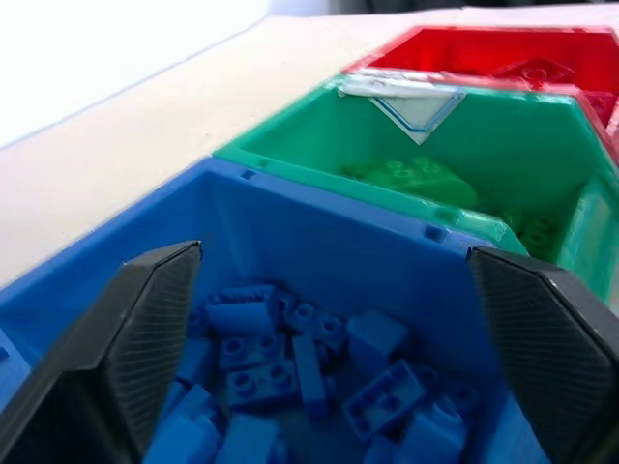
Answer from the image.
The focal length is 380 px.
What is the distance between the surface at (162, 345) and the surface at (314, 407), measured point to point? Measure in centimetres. 11.4
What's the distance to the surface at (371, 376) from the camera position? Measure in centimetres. 17.9
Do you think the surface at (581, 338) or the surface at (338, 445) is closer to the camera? surface at (581, 338)
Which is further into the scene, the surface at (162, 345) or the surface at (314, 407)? surface at (314, 407)
